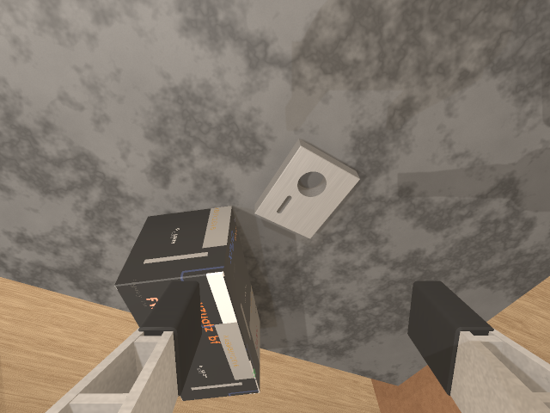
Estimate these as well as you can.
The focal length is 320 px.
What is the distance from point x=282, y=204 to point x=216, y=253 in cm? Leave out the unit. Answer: 7.8
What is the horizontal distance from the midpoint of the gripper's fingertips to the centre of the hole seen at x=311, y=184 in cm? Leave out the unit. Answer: 6.1
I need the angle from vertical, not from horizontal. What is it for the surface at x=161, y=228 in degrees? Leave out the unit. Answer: 0
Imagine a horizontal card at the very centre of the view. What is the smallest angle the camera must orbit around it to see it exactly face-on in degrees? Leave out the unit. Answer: 34
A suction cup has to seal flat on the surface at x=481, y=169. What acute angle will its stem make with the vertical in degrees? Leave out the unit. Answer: 0
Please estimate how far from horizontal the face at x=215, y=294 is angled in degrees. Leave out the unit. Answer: 0
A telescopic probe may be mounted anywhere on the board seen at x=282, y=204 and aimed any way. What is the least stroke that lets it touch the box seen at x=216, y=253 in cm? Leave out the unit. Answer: 2.1
